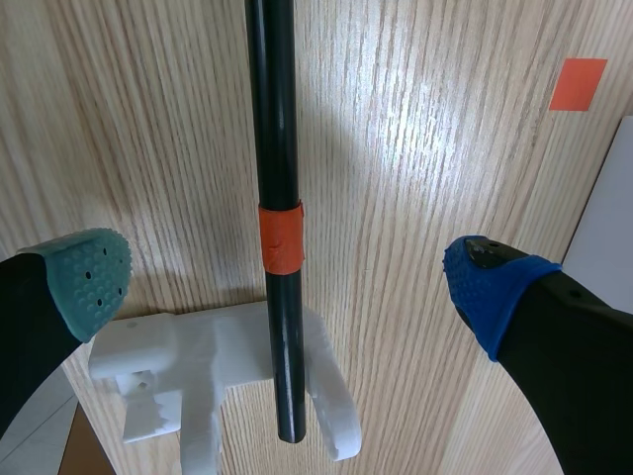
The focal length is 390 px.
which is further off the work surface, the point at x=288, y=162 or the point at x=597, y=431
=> The point at x=597, y=431 is higher.
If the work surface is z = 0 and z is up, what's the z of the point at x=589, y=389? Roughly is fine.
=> It's 4 inches up.
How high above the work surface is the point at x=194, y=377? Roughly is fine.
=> Its height is 1 inch.
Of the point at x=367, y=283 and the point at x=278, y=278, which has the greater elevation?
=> It's the point at x=278, y=278.
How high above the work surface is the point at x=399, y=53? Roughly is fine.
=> Its height is 0 inches.
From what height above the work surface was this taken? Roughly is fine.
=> It's 5 inches up.
